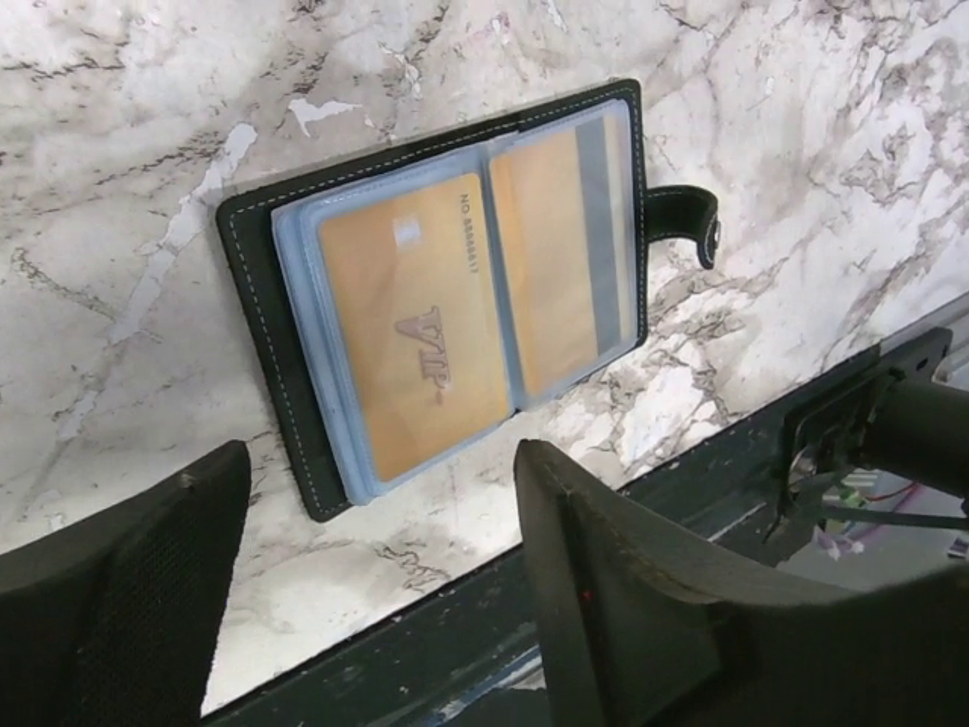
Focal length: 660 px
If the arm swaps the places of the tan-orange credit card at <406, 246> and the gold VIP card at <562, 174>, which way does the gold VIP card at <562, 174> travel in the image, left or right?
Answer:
left
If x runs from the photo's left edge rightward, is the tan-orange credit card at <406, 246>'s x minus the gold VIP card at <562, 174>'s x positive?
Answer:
no
